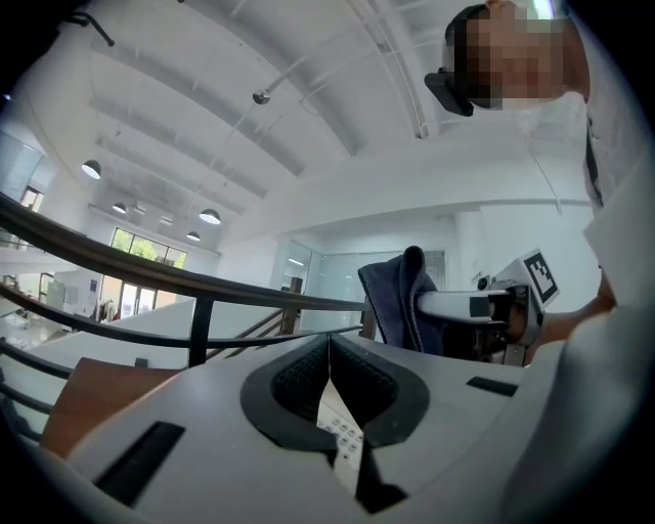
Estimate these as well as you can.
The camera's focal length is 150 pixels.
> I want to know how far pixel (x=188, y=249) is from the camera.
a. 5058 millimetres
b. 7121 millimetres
a.
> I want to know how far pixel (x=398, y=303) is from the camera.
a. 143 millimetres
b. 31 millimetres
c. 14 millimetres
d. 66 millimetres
a.
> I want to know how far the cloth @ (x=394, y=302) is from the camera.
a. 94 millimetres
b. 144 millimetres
b.
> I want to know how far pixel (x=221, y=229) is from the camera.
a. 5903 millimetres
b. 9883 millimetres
a.
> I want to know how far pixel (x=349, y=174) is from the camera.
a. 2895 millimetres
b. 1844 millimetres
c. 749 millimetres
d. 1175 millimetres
a.
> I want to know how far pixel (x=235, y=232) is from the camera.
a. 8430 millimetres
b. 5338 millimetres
b.
